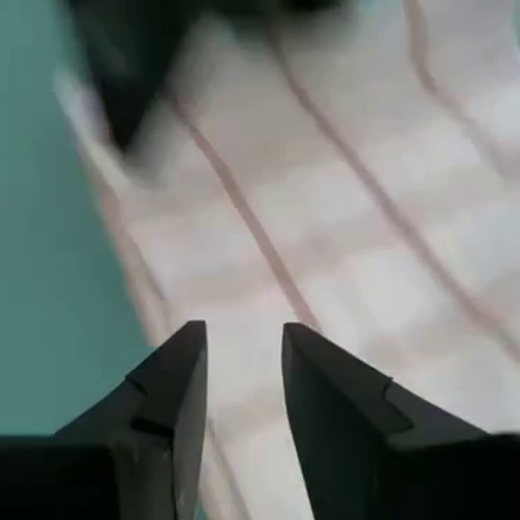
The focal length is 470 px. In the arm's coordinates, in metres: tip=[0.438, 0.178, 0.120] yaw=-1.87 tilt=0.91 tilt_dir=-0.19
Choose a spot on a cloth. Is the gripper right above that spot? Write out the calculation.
Cloth: at (387, 194)
Spot straight below the gripper: (254, 436)
Error right in the image ≈ 0.081 m
Error up in the image ≈ 0.128 m
Image right, in the arm's axes = (cos(yaw), sin(yaw)) = (cos(-1.87), sin(-1.87)) = (-0.295, -0.956)
Image up, in the arm's axes = (-sin(yaw), cos(yaw)) = (0.956, -0.295)
Move = error right × image right + error up × image up = 0.081 × (-0.295, -0.956) + 0.128 × (0.956, -0.295) = (0.098, -0.115) m
Goal = tip + move = (0.438, 0.178) + (0.098, -0.115) = (0.536, 0.063) m
Distance to move = √(0.098² + (-0.115)²) = 0.151 m
Lined up (within 0.02 m)? 0.151 ≥ 0.02, so no
